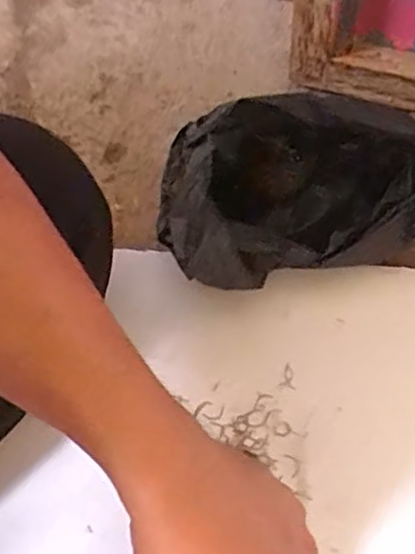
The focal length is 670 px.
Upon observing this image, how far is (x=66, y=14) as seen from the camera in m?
0.644

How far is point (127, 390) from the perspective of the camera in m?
0.324

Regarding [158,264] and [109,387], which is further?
[158,264]

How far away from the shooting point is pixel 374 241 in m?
0.478

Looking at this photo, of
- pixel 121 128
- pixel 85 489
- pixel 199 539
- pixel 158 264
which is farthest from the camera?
pixel 121 128

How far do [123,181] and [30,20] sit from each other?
0.200 m

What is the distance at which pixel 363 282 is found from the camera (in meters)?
0.500

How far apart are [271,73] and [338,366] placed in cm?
27.7

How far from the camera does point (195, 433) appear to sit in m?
0.338

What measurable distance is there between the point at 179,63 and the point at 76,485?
0.373 meters

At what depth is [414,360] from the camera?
48.2cm

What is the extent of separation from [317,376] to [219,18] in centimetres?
35.4

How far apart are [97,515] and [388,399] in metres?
0.213

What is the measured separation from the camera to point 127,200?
1.860 ft

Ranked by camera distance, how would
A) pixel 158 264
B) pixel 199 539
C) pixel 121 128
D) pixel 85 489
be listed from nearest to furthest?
pixel 199 539
pixel 85 489
pixel 158 264
pixel 121 128

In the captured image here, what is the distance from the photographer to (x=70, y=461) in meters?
0.459

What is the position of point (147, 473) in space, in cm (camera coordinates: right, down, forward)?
(-2.7, 8.8, 31.1)

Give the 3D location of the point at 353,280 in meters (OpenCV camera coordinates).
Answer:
(0.111, 0.002, 0.502)

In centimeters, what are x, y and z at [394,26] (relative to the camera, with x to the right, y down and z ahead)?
(16.3, -21.8, 56.7)

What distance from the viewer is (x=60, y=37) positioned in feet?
2.092

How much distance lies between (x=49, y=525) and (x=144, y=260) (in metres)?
0.192

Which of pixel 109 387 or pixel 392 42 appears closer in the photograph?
pixel 109 387
